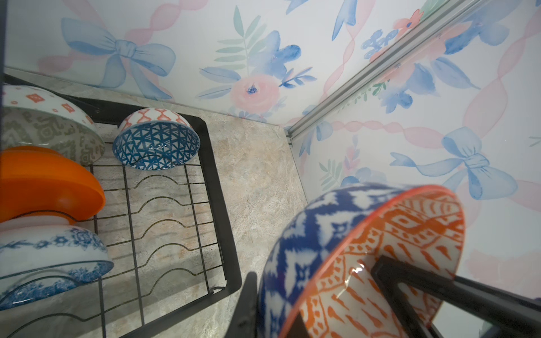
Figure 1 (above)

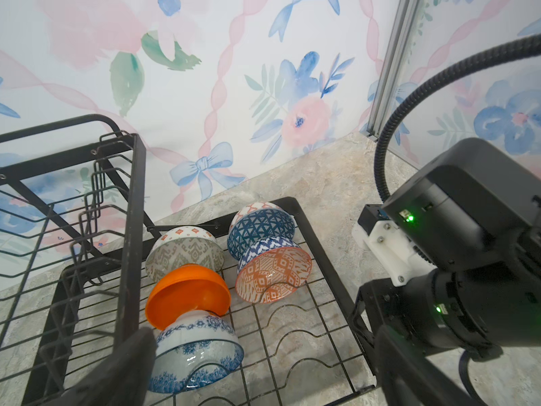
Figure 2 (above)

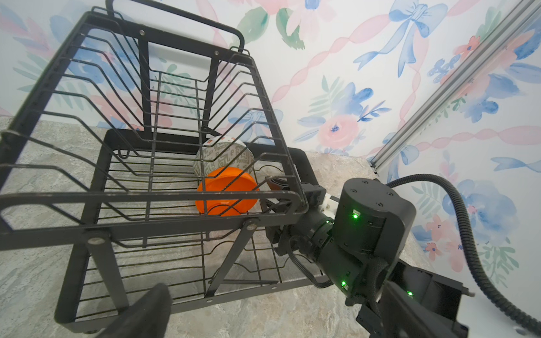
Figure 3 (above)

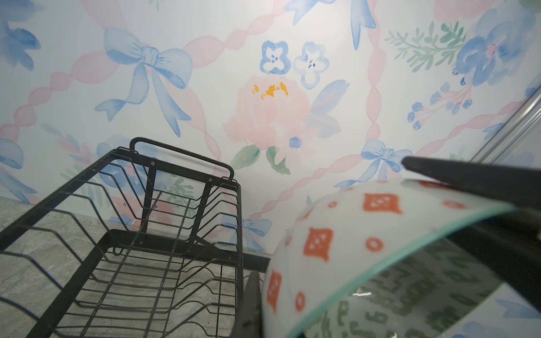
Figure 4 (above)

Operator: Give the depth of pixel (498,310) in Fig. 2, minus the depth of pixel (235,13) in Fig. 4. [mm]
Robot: -196mm
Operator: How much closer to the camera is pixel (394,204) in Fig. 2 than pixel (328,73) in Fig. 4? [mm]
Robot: 233mm
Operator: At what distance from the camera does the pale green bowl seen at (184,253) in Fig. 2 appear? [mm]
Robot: 317mm
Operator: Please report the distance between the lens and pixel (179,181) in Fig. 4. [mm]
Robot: 459mm
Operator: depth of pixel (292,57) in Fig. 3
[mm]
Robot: 470mm
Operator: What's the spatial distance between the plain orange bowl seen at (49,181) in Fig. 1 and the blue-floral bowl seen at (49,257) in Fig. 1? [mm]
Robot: 66mm
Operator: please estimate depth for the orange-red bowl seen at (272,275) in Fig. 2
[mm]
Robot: 307mm
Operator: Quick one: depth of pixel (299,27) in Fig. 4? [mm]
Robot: 347mm
